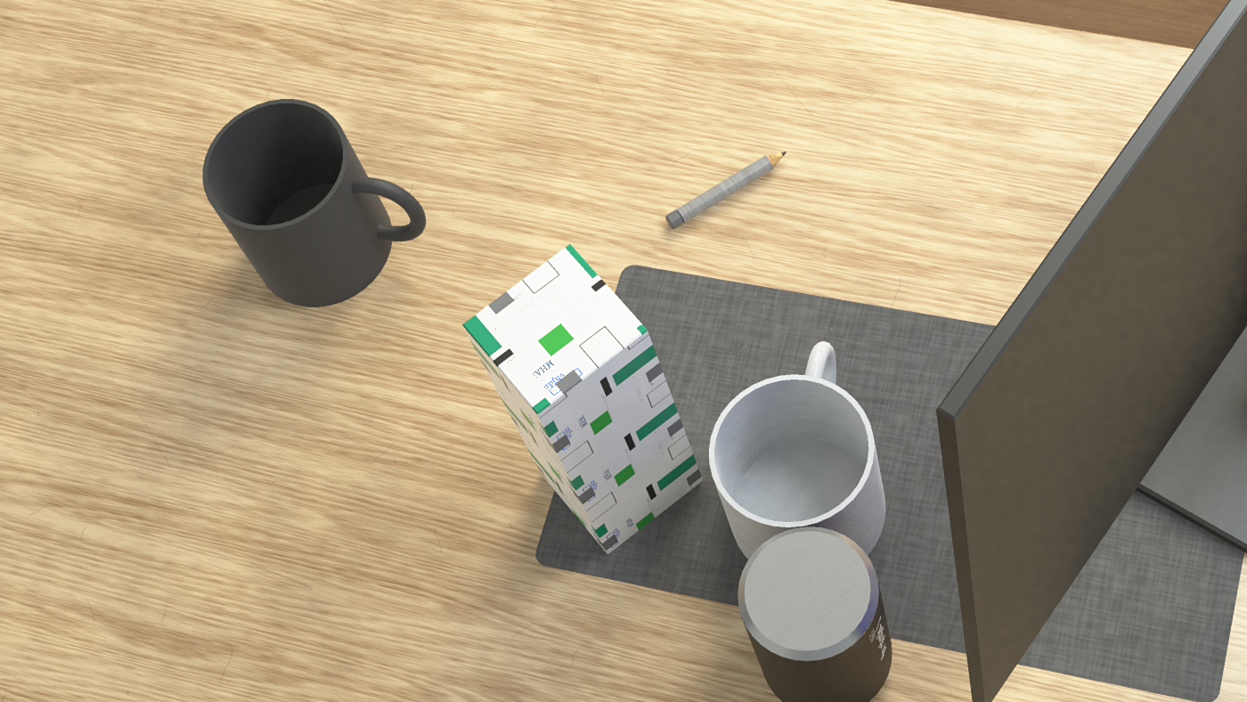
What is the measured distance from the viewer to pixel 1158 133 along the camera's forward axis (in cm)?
86.3

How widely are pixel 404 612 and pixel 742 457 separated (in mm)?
219

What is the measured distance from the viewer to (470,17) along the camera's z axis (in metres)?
1.523

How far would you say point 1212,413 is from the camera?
1.301 meters

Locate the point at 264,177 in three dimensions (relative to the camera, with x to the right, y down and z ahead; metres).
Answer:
(-0.228, -0.110, 1.450)

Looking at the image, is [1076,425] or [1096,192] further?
[1076,425]

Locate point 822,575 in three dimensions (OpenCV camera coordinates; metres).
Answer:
(0.104, 0.118, 1.193)

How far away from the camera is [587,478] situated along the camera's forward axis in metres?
1.248

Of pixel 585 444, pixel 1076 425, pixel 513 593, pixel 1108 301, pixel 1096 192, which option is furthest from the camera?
pixel 513 593

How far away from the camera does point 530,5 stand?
1519 millimetres

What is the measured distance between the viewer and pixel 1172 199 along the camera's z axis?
933mm

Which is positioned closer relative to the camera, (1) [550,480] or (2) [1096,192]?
(2) [1096,192]

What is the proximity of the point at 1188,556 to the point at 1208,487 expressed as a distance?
0.040 m

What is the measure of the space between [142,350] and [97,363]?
1.18 inches

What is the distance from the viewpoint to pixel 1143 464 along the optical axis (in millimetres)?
1164

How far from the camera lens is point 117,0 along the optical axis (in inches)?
62.26

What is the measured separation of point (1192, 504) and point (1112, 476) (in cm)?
18.7
